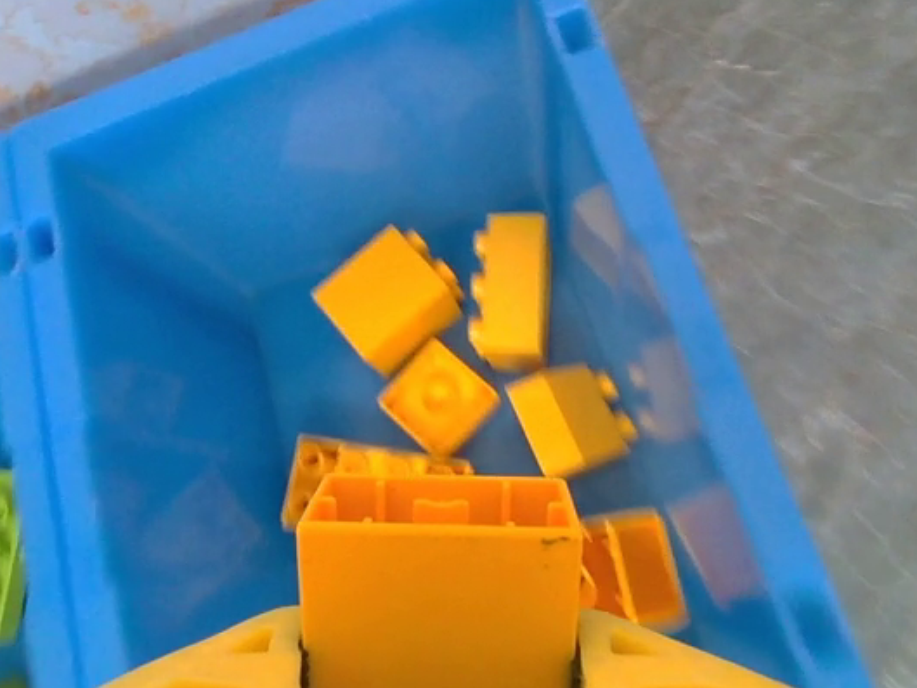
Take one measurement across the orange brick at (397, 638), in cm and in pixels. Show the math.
True span ~ 3.2 cm
Edge pixels: (301, 640), (575, 637)
Span in the image = sqrt((575 - 301)**2 + (640 - 637)**2) = 274 px
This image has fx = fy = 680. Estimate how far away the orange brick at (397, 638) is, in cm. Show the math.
Depth = focal length * true span / span in the image = 680 * 3.2 / 274 = 7.9 cm
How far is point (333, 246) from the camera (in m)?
0.26
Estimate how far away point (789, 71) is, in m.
0.26
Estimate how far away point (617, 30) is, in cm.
28.0
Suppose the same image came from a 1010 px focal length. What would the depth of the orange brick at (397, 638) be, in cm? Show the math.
Depth = focal length * true span / span in the image = 1010 * 3.2 / 274 = 11.8 cm
